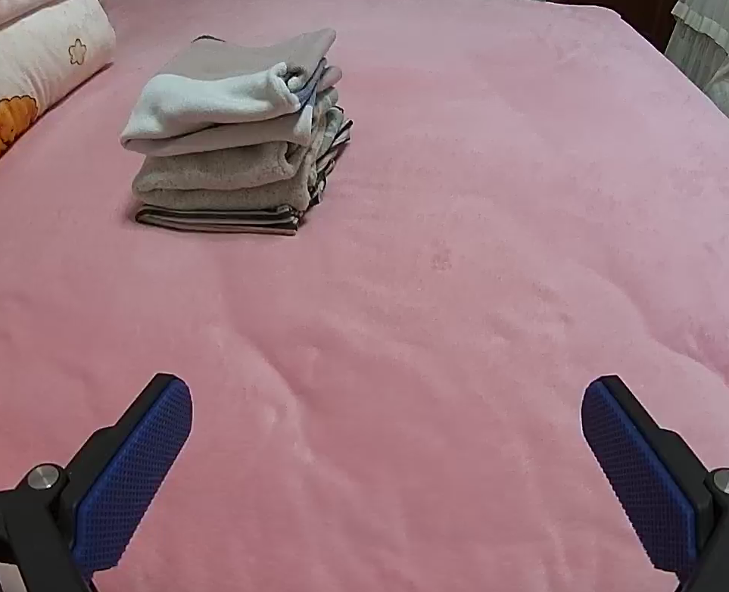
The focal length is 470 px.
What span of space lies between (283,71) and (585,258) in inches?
15.68

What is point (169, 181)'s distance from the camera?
51.2 centimetres

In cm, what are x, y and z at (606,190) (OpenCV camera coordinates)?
(34.0, -14.2, 57.9)

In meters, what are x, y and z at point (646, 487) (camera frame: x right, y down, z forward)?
(0.056, 0.040, 0.076)

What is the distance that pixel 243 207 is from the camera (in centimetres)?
53.6

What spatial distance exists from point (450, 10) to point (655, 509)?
145.3 cm

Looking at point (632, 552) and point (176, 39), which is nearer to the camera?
point (632, 552)

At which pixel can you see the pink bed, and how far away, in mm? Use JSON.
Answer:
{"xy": [460, 264], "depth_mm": 495}

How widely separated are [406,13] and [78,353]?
1.229 metres

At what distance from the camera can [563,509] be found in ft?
1.046

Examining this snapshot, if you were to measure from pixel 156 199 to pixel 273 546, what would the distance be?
425 millimetres

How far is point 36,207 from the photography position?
0.573 metres

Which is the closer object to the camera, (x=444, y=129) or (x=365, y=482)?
(x=365, y=482)

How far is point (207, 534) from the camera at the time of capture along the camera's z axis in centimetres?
31.5

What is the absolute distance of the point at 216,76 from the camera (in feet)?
1.655

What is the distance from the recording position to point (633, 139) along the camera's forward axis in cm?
67.1

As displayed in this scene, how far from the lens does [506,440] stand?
0.363m

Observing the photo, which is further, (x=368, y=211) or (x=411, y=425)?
(x=368, y=211)
